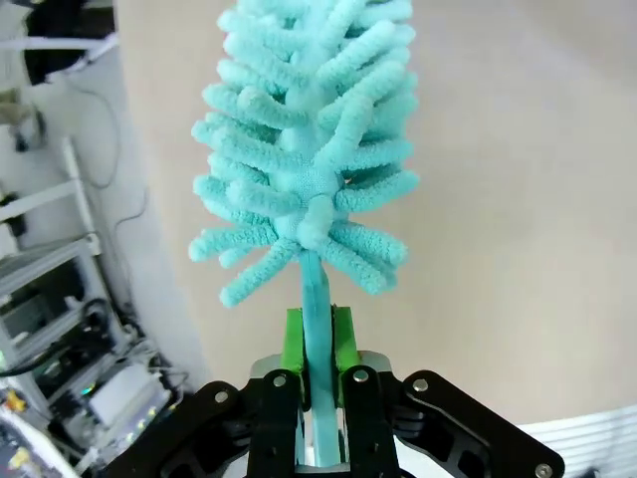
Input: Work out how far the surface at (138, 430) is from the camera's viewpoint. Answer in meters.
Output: 1.521 meters.
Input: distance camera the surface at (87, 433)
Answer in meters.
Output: 1.334 meters.
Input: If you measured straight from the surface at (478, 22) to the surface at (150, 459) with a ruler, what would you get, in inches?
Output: 11.0 inches.
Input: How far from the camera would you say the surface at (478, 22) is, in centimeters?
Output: 19.3 centimeters.
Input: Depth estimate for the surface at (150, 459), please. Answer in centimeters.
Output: 7.3 centimeters.
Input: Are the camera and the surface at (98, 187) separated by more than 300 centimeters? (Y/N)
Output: N.
